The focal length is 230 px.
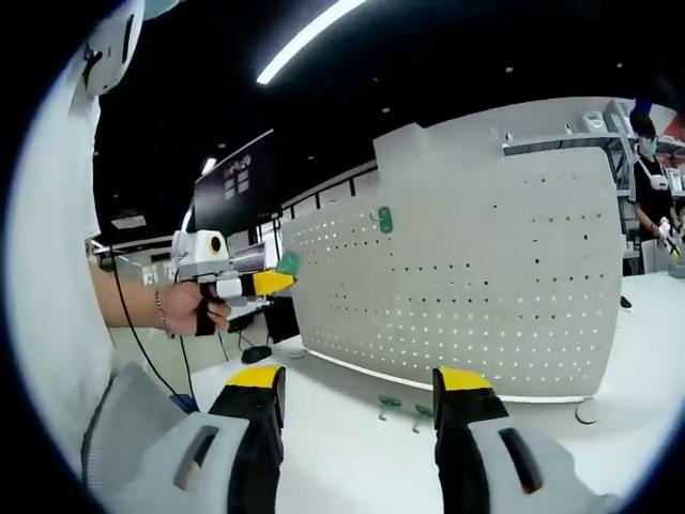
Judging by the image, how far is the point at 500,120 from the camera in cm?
190.8

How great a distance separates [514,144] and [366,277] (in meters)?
2.191

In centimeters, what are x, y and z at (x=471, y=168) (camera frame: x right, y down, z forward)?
(16.2, -13.2, 26.6)

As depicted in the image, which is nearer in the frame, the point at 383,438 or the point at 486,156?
the point at 383,438

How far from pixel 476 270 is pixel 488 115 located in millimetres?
2904

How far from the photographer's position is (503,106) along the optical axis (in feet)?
6.008

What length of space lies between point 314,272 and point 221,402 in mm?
471

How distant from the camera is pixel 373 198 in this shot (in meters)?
0.387

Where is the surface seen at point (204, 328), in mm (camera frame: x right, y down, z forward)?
(-221, 96, 270)

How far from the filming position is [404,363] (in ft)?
1.294

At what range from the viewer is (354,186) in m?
3.958

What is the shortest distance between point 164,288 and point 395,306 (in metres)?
0.377

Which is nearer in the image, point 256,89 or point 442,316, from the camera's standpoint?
point 442,316

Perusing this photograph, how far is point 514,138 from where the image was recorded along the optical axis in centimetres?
157.1

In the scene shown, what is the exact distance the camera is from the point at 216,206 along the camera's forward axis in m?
0.853

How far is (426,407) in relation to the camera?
0.942 feet

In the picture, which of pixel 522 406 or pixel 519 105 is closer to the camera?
pixel 522 406

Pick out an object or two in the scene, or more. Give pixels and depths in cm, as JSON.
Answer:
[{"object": "white table", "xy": [343, 450], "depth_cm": 24.3}]
